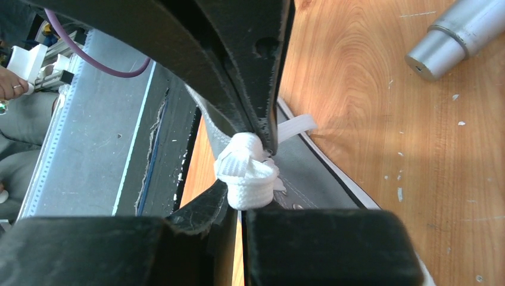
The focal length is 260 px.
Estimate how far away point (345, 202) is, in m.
0.169
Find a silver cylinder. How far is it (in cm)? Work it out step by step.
Location: (468, 25)
Edges: (441, 14), (474, 54)
Span in pixels = √((474 − 441)² + (54 − 14)²) = 52 px
Real span ≈ 3.0 cm
Distance from the camera = focal length × real span ÷ span in pixels = 260 × 3.0 ÷ 52 = 15.0 cm
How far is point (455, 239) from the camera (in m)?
0.143
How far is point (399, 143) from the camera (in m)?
0.172
